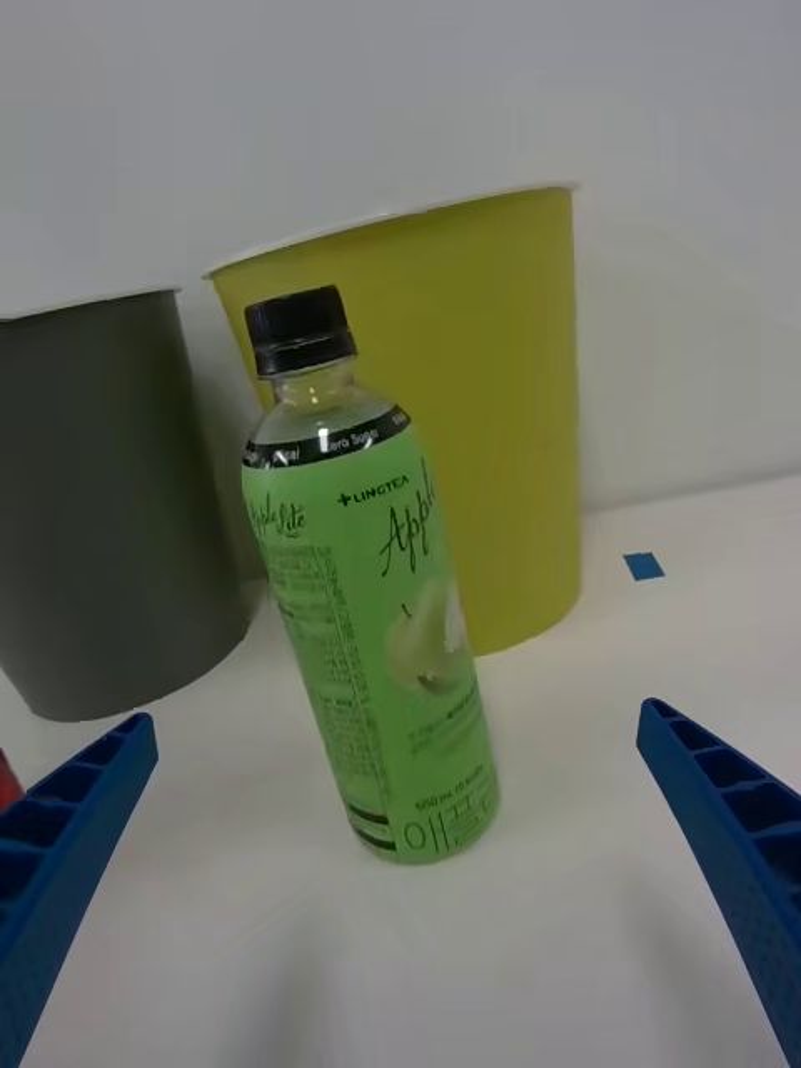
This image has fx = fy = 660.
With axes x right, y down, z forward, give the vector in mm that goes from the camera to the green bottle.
(-16, -7, 191)
